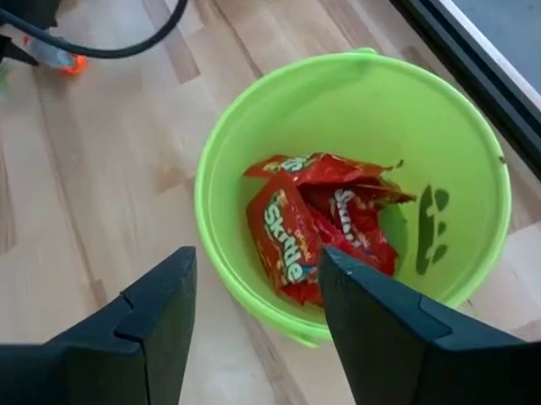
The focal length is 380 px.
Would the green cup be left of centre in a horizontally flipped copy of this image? yes
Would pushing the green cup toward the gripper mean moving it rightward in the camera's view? no
